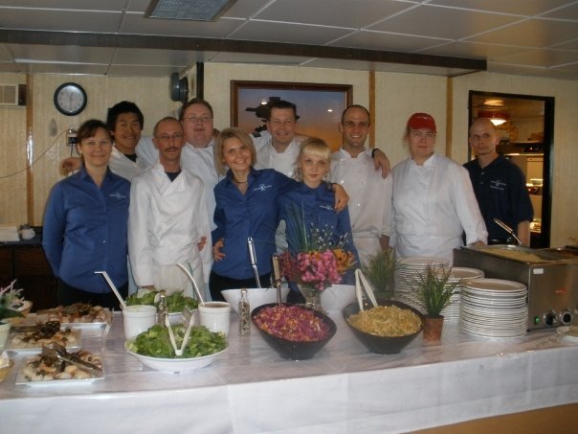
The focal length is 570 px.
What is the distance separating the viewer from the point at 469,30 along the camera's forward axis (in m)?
3.71

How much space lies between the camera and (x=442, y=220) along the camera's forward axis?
3.29 meters

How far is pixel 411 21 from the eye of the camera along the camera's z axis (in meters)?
3.49

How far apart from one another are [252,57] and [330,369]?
3.04 m

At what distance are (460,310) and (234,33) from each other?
2.49 meters

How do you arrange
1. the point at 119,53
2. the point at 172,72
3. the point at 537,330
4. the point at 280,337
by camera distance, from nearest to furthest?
1. the point at 280,337
2. the point at 537,330
3. the point at 119,53
4. the point at 172,72

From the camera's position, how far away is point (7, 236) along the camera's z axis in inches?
182

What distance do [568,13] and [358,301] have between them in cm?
233

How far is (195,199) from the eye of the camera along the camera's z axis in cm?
298

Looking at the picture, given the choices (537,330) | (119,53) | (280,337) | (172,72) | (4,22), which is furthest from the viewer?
(172,72)

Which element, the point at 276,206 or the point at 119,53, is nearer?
the point at 276,206

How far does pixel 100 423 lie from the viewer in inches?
61.5

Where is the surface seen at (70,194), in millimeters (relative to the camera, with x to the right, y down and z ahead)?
(-1085, -114, 2824)

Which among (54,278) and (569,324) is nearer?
(569,324)

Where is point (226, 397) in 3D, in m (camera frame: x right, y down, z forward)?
(-0.18, 0.52, 1.64)

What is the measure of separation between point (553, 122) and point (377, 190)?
3155 millimetres

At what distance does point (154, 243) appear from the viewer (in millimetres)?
2906

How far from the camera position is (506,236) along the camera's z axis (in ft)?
12.6

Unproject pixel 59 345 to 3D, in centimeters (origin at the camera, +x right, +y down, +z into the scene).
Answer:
(-71, 40, 176)

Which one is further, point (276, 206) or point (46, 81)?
point (46, 81)

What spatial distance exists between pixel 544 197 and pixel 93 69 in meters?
4.61

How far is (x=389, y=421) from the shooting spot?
5.90 ft

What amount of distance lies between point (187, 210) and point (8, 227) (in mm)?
2486
